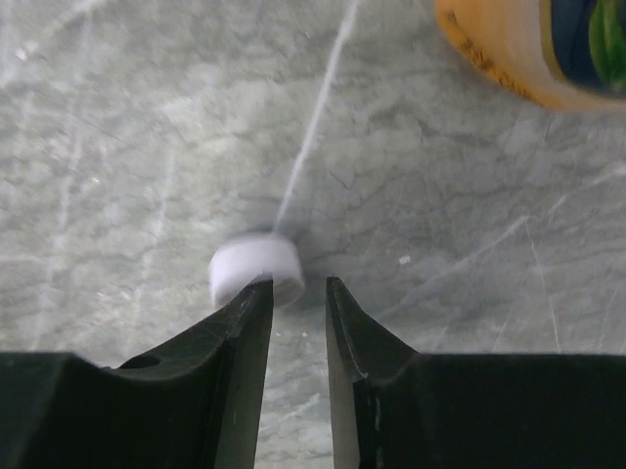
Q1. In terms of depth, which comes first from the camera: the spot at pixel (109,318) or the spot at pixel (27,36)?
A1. It looks like the spot at pixel (27,36) is nearer.

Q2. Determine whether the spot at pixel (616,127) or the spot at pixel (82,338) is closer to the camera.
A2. the spot at pixel (616,127)

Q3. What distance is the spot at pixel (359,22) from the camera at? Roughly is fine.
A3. That's 137 millimeters.

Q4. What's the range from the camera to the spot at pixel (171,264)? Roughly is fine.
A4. Estimated at 159 millimeters.

